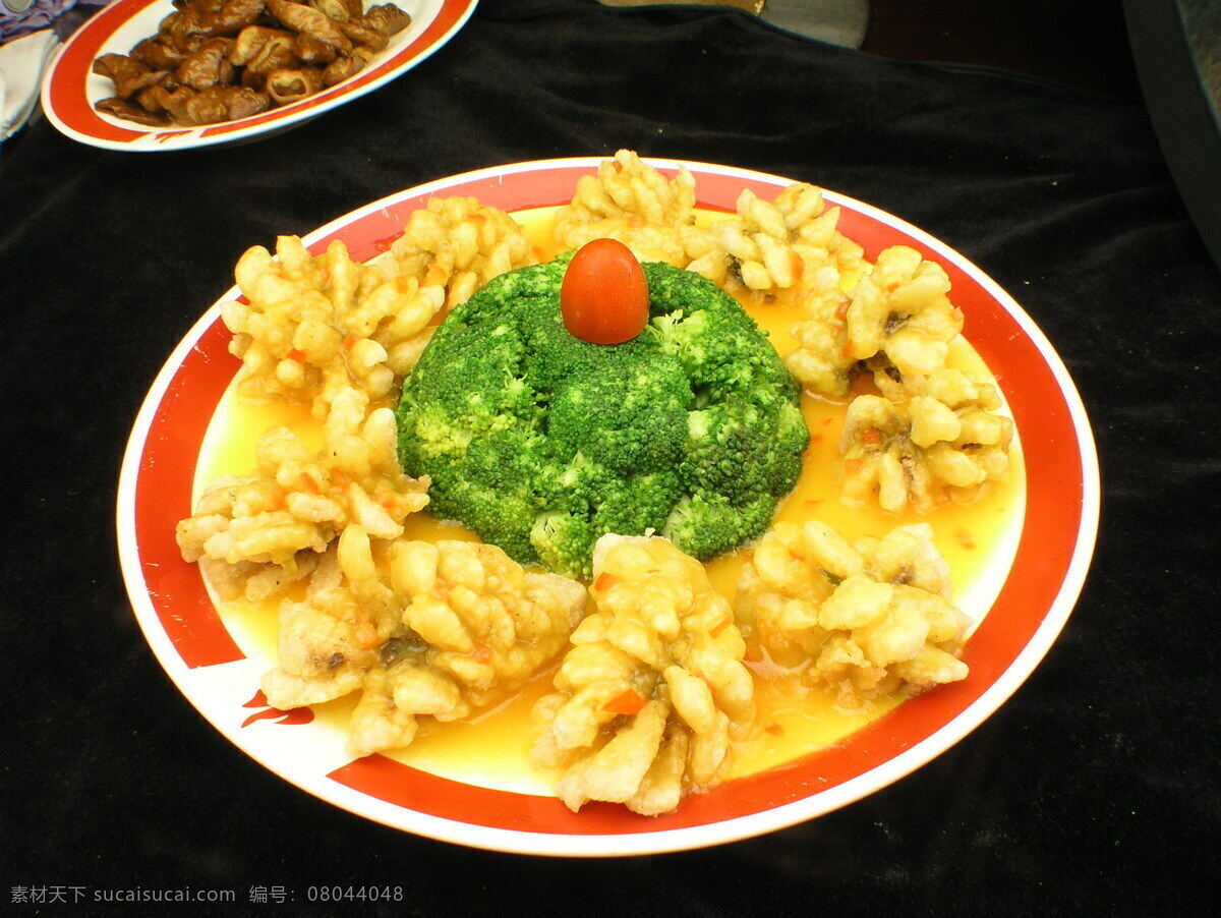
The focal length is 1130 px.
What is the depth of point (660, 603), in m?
0.353
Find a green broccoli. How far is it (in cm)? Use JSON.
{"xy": [602, 421], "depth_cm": 41.1}
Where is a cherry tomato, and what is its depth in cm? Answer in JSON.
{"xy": [604, 293], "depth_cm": 40.8}
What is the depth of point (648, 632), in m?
0.350
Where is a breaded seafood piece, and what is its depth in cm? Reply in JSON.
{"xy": [646, 684], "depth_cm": 35.5}
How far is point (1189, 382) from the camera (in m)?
0.541
